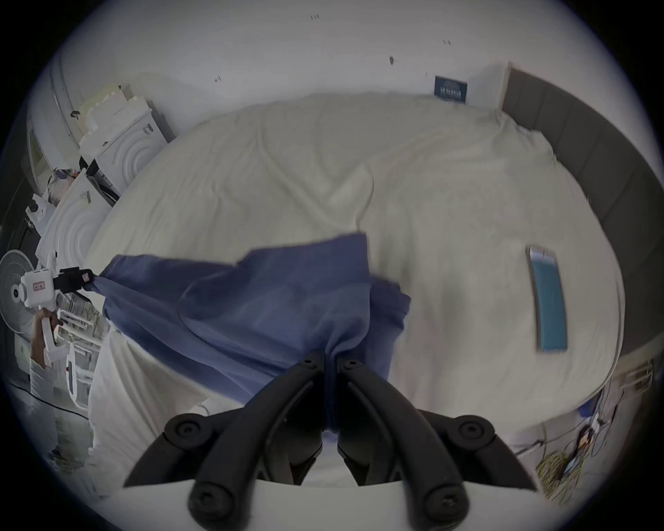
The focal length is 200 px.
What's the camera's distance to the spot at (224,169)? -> roughly 0.399 m
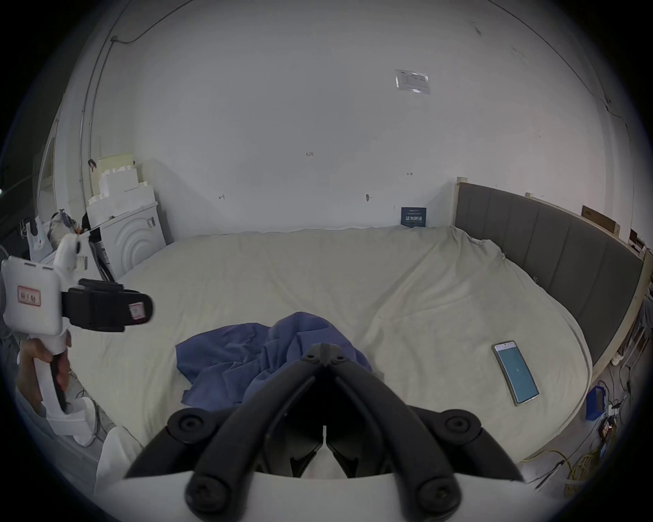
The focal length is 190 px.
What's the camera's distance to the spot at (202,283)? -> roughly 0.626 m
